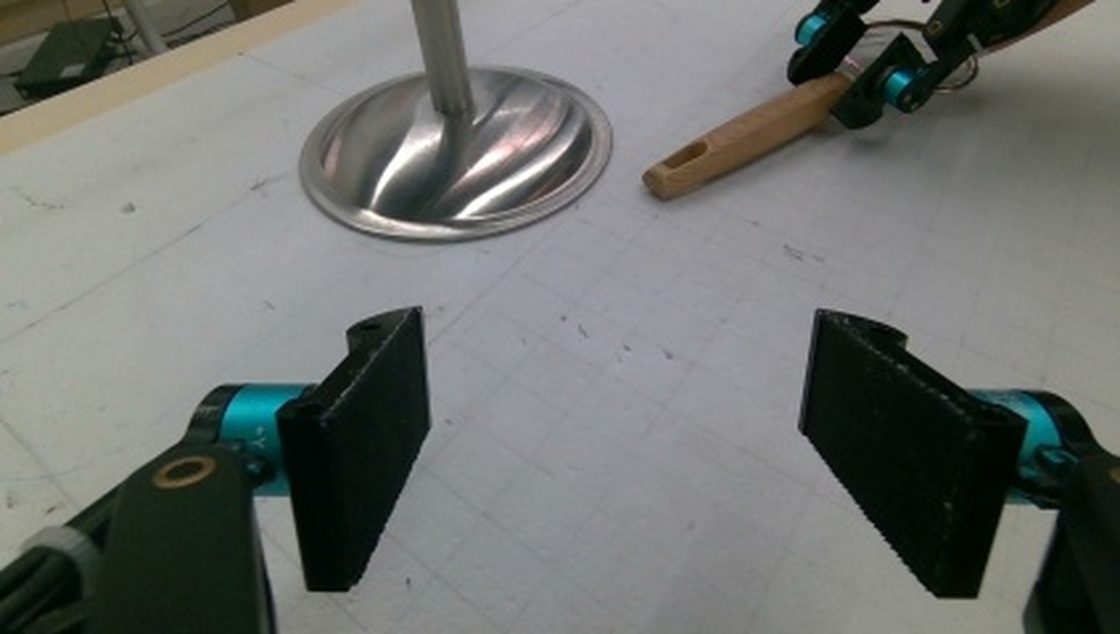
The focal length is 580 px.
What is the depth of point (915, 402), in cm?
7.6
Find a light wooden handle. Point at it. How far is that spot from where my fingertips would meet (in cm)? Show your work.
Where the fingertips would meet: pixel (609, 355), depth ≈ 11.4 cm
Light wooden handle: pixel (764, 128), depth ≈ 26.2 cm
Ahead = object depth − fingertip depth = 26.2 − 11.4 = 14.8 cm
Right of the fingertips ≈ 8.4 cm
Down from the fingertips ≈ -9.4 cm
Straight-line distance = √(ahead² + right² + down²) = √(14.8² + 8.4² + (-9.4)²) = 19.4 cm
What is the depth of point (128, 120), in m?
0.305
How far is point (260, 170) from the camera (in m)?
0.272
